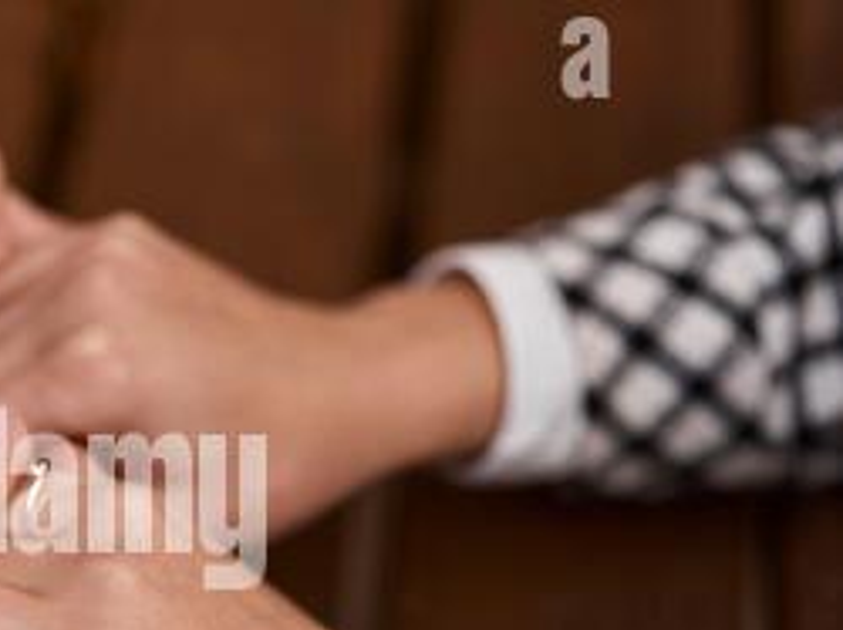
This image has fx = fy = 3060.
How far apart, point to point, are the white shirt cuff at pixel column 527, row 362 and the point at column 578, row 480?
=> 4.8 centimeters
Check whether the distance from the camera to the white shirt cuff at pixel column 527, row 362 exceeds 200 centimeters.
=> no
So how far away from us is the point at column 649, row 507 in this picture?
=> 97.8 centimeters
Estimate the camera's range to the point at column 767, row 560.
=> 96.6 centimeters
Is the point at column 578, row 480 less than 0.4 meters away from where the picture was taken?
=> no
